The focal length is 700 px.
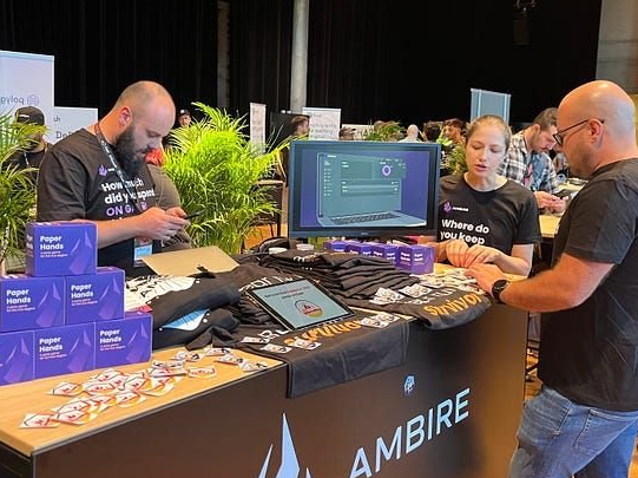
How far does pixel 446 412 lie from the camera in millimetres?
1883

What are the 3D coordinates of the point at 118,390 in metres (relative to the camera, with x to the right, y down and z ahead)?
(-0.33, 0.25, 1.15)

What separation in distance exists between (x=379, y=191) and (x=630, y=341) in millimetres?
839

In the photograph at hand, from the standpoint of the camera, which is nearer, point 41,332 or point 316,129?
point 41,332

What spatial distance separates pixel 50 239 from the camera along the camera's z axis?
116 centimetres

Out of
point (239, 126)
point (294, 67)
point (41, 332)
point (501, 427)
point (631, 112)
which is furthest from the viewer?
point (294, 67)

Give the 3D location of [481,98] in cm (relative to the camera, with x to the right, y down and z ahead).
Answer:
(193, -167, 832)

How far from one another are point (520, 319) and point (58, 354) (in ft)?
4.78

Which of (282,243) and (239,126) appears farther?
(239,126)

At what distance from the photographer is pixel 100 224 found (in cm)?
217

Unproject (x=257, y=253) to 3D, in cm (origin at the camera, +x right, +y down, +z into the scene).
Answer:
(-19, 4, 218)

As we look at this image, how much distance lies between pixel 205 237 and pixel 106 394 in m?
2.31

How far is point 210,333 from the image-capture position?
142 cm

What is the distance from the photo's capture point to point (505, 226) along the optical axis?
2641mm

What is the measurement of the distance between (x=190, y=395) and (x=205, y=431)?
88 mm

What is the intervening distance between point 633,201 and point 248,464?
41.0 inches

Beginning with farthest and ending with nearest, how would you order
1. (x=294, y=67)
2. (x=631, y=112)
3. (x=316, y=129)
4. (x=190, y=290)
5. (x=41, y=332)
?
(x=294, y=67)
(x=316, y=129)
(x=631, y=112)
(x=190, y=290)
(x=41, y=332)

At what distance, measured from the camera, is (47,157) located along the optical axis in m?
2.29

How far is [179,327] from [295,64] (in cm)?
1077

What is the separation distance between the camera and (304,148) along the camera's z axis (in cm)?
205

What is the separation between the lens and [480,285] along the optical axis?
1.96 meters

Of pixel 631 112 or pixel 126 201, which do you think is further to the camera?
pixel 126 201

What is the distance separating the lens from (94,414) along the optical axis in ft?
3.46
